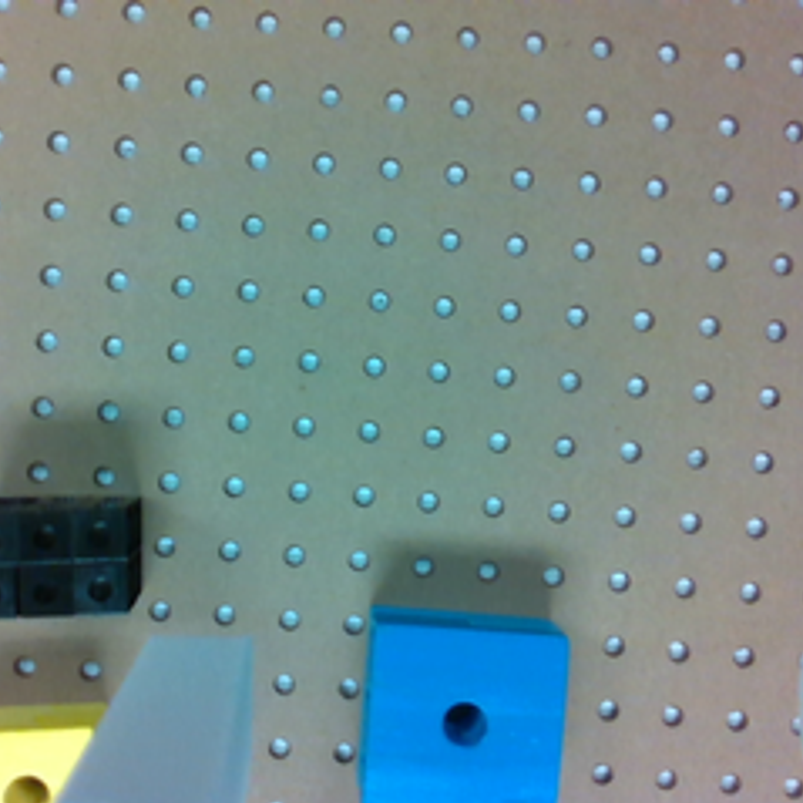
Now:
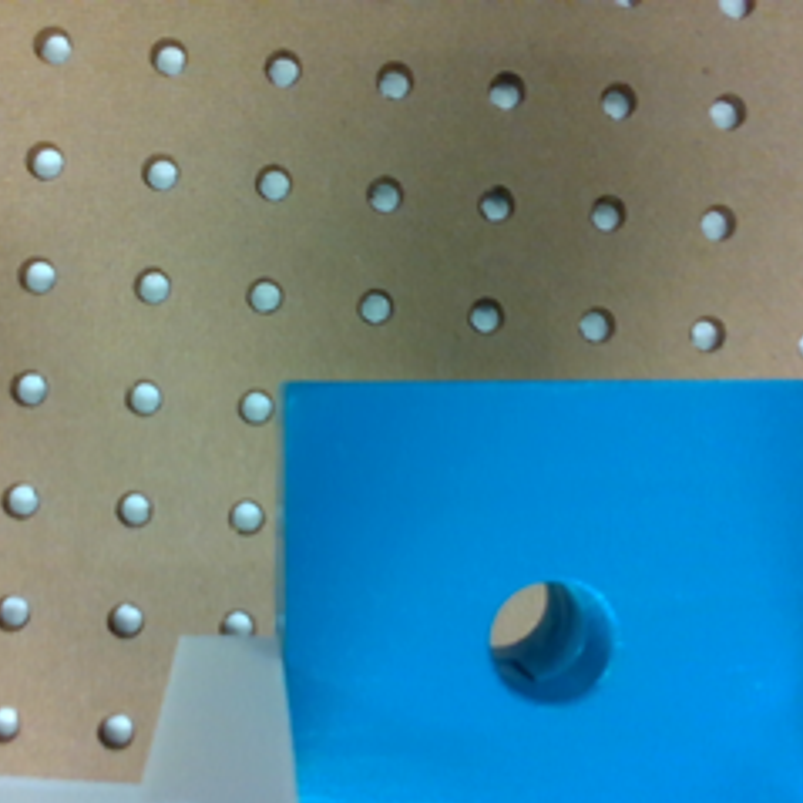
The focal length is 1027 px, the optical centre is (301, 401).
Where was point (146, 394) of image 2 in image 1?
[290, 616]
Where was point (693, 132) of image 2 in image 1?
[609, 464]
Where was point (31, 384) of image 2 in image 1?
[225, 611]
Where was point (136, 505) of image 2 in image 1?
[284, 680]
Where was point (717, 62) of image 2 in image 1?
[623, 423]
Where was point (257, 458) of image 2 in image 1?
[354, 654]
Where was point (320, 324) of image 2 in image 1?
[391, 577]
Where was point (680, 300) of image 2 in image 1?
[602, 562]
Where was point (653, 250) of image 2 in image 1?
[586, 533]
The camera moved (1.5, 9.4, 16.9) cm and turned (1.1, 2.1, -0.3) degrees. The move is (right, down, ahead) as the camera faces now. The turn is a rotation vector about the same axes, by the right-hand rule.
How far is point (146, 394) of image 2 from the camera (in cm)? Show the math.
Same point in image 1: (290, 616)
Lens distortion: small
Without the rotation = (290, 616) rotated by (-1.1, -2.1, 0.3) degrees = (251, 637)
Shift in y = 637 − 394 = 243 px
Pixels from centre = 637 − 401 = 236 px
Depth = (focal length × move down − pixels from centre × move ahead) ÷ shift = (1027 × 9.4 − 236 × 16.9) ÷ 243 = (9653.8 − 3988.4) ÷ 243 = 5665.4 ÷ 243 = 23.3 cm
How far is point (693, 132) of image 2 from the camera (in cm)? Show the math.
Same point in image 1: (609, 464)
Lens distortion: small
Without the rotation = (609, 464) rotated by (-1.1, -2.1, 0.3) degrees = (568, 485)
Shift in y = 485 − 132 = 353 px
Pixels from centre = 485 − 401 = 84 px
Depth = (focal length × move down − pixels from centre × move ahead) ÷ shift = (1027 × 9.4 − 84 × 16.9) ÷ 353 = (9653.8 − 1419.6) ÷ 353 = 8234.2 ÷ 353 = 23.3 cm
